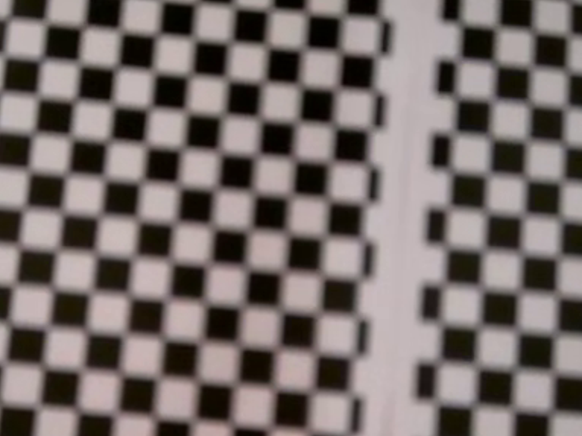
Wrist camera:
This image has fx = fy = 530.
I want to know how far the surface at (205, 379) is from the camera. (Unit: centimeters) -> 8.6 centimeters
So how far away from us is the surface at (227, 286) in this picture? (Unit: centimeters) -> 8.7 centimeters
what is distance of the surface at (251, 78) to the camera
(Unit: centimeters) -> 9.1 centimeters
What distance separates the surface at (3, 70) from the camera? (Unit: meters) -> 0.086 meters
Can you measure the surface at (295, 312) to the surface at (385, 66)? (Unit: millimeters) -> 45 millimeters
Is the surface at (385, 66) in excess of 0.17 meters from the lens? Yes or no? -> No
